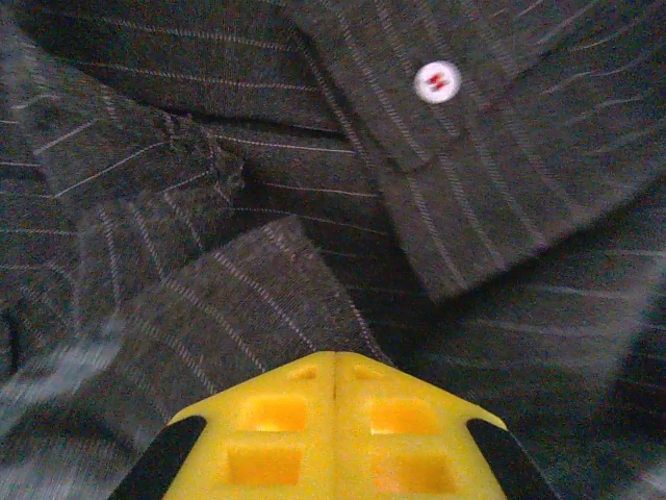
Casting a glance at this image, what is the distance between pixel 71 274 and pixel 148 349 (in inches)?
1.66

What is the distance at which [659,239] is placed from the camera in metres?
0.103

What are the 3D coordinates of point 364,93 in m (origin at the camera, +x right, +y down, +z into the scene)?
(0.009, -0.042, 0.111)

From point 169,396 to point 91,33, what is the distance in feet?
0.324

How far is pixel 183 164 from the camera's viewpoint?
10.8 centimetres

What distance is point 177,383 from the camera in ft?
0.348

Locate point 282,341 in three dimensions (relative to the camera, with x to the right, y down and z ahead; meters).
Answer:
(-0.014, 0.026, 0.115)

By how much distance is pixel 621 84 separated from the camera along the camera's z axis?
0.371 ft

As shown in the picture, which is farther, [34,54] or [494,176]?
[494,176]

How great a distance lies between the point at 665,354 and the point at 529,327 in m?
0.068

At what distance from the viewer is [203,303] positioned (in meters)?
0.109

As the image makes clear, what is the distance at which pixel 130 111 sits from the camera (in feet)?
0.302

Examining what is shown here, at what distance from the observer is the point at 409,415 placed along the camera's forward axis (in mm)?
71

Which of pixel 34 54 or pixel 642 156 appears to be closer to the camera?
pixel 34 54

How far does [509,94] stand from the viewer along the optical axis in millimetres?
114

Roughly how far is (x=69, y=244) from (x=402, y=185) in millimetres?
102

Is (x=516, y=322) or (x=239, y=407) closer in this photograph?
(x=239, y=407)

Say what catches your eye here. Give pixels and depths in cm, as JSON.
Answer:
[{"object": "white button", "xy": [437, 81], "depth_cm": 11.2}, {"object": "cuff", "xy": [468, 188], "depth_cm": 11.3}]
